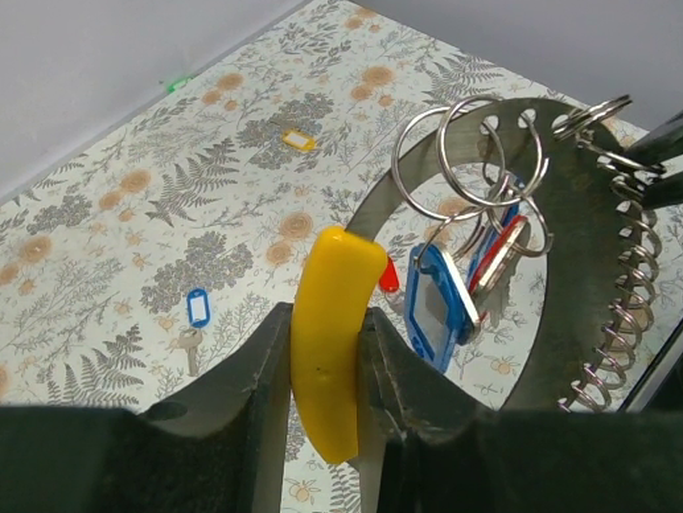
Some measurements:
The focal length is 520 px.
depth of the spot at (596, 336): 140 mm
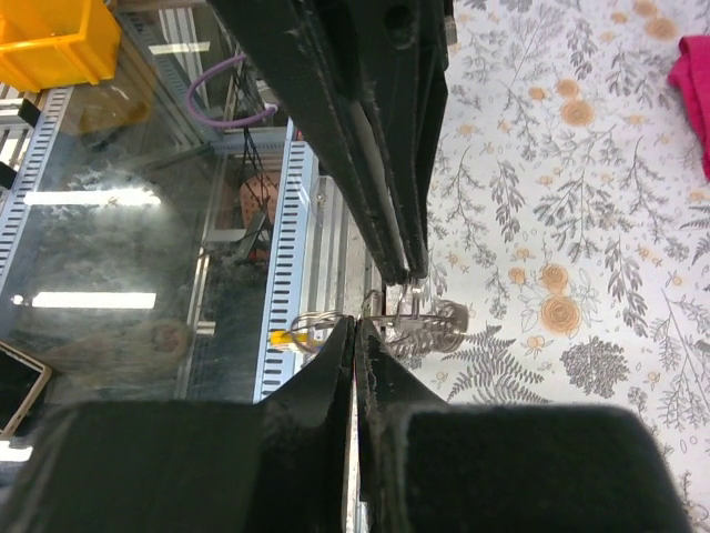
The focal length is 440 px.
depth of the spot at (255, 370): 459 mm
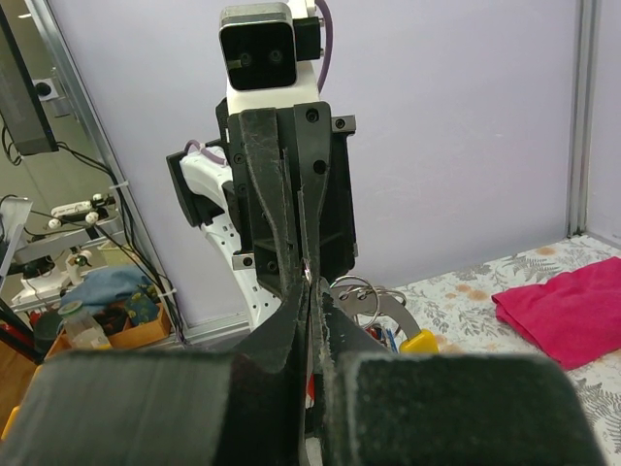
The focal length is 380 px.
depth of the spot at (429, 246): 934 mm
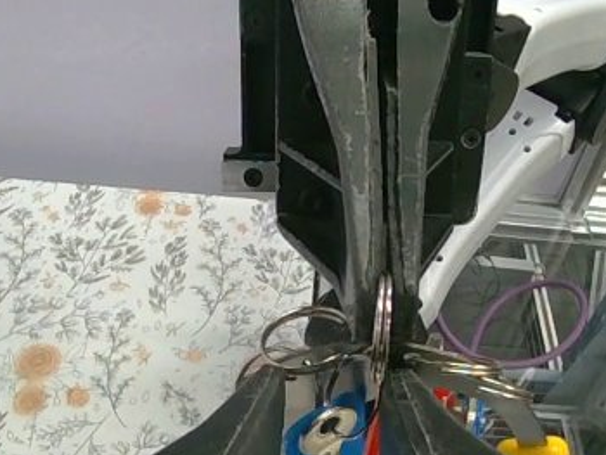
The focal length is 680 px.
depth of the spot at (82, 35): 727 mm
